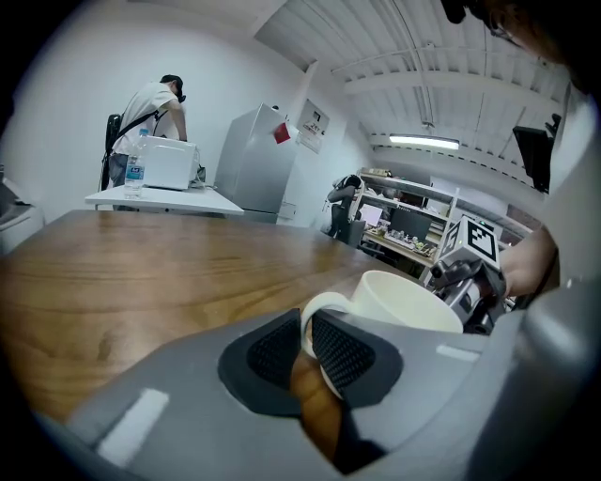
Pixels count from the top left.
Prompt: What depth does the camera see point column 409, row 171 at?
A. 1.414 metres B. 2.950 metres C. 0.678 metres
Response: B.

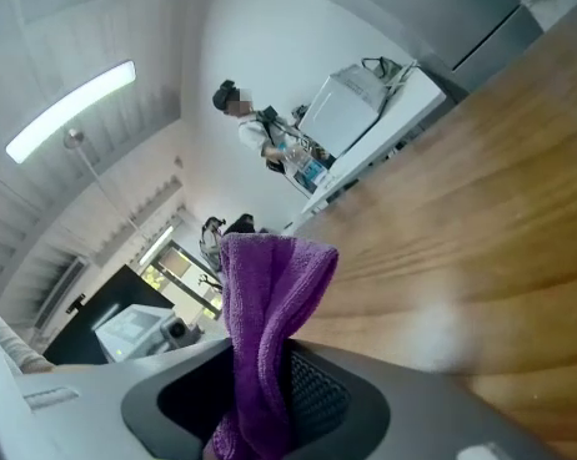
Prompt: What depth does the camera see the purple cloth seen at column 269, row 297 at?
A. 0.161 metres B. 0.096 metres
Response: B.

